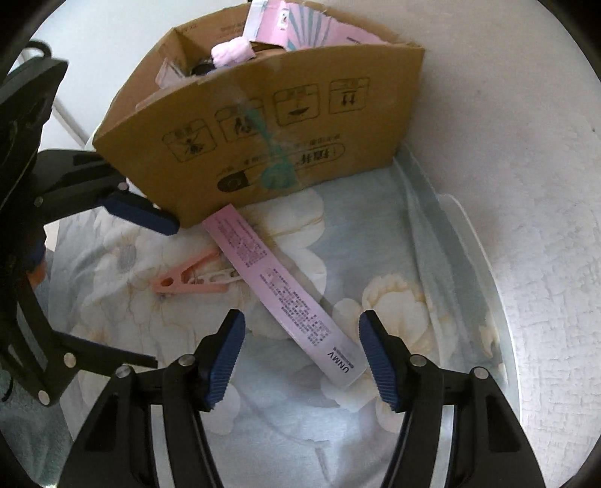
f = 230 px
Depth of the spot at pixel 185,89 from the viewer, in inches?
2.6 inches

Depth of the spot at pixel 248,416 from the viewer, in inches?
4.1 inches

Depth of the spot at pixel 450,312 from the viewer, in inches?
4.6 inches

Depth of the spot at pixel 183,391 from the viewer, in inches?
2.0 inches

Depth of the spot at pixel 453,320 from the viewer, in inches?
4.5 inches

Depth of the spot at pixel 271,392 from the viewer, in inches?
4.3 inches

